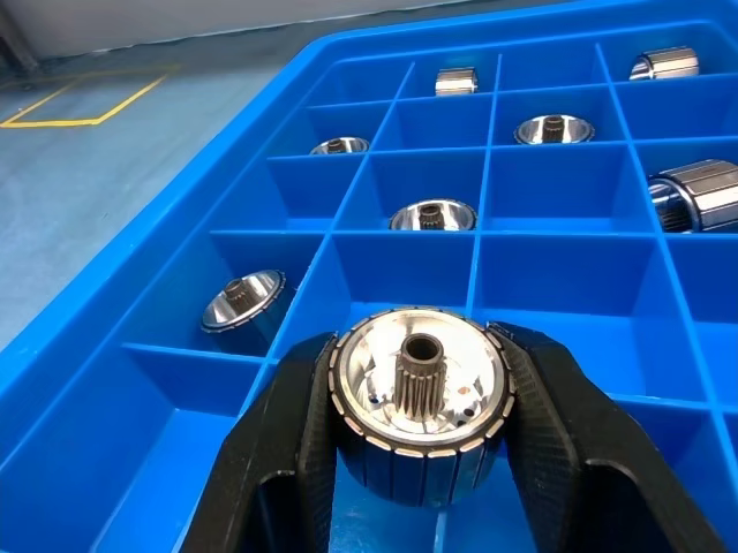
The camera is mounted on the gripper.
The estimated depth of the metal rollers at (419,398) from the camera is 78 millimetres.
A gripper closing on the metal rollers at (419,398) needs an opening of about 31 millimetres.
